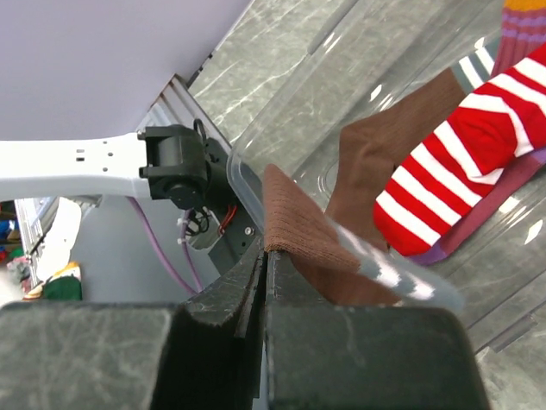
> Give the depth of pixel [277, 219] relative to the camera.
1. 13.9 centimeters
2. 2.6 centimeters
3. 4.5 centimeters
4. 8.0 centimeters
1.
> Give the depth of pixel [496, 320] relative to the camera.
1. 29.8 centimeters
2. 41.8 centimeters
1.
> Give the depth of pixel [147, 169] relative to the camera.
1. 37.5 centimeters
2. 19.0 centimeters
1.
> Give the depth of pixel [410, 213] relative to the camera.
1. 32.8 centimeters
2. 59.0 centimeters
1.
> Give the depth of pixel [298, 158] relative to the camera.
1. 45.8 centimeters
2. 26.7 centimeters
1.
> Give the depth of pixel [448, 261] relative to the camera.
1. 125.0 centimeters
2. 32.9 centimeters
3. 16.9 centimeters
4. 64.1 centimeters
2.
